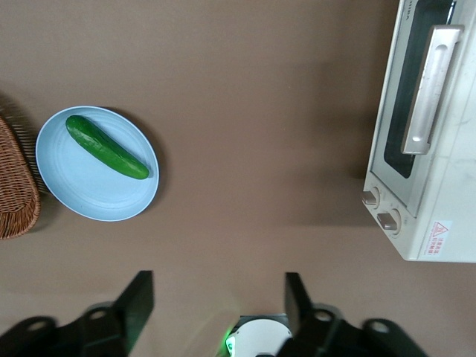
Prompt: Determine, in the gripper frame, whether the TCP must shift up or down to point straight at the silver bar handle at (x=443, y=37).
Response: In the gripper frame, the vertical direction toward the silver bar handle at (x=443, y=37) is up.

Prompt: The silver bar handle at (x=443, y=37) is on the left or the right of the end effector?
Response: The silver bar handle at (x=443, y=37) is positioned to the gripper's right.

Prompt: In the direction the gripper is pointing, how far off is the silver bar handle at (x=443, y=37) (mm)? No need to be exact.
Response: Counting only the direction the gripper points, the silver bar handle at (x=443, y=37) is ahead of the jaw tips by 150 millimeters.

